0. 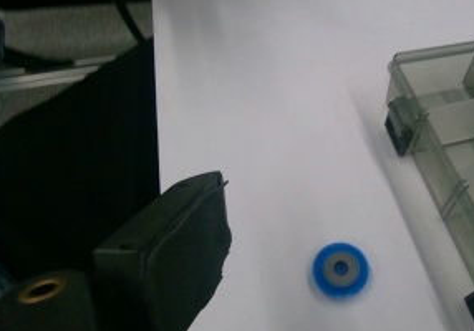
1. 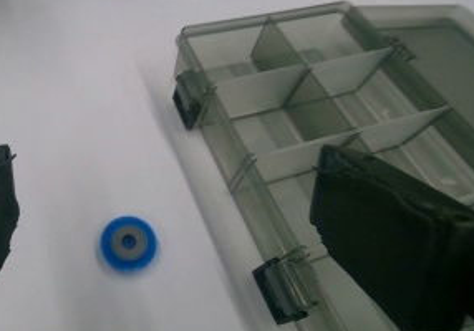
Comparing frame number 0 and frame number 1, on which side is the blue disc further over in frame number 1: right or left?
left
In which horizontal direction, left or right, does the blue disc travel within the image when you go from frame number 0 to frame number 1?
left
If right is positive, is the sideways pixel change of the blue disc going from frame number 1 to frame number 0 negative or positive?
positive
